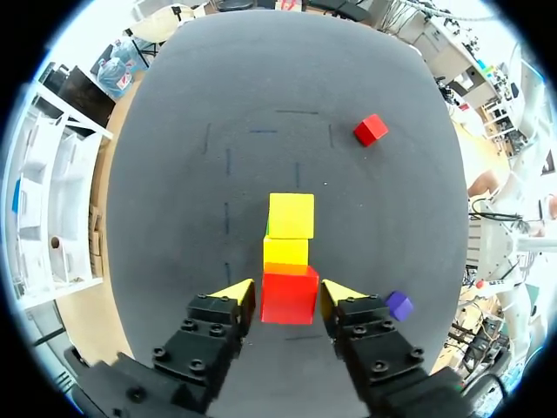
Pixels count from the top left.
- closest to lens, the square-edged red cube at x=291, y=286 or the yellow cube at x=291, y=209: The square-edged red cube.
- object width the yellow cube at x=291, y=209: 3cm.
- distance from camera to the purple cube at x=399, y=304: 19cm.
